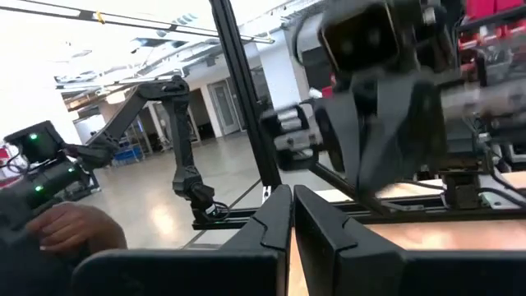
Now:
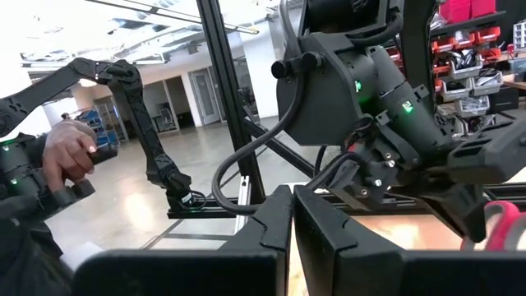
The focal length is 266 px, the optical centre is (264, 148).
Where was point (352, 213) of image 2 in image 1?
[378, 221]
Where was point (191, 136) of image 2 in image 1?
[211, 146]
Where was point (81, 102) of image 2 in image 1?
[107, 118]
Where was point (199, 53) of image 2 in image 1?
[217, 66]
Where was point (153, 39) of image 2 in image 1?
[173, 54]
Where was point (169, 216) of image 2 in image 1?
[194, 227]
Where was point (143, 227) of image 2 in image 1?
[168, 237]
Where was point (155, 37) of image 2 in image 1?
[175, 53]
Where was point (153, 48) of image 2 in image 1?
[173, 64]
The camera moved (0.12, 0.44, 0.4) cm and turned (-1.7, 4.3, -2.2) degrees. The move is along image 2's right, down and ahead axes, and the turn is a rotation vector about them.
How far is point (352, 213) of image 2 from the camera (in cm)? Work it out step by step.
Match in image 1: (378, 221)
Lens distortion: small
Corrected for the turn = (378, 221) rotated by (1.7, -4.3, 2.2) degrees = (352, 214)
Disparity in y = 214 - 213 = 1 px, too small to triangulate
Estimated depth: about 54.3 cm
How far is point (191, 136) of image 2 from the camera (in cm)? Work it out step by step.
Match in image 1: (211, 146)
Lens distortion: small
Corrected for the turn = (211, 146) rotated by (1.7, -4.3, 2.2) degrees = (190, 136)
Disparity in x = 190 - 191 = -1 px, too small to triangulate
Estimated depth: about 515.9 cm
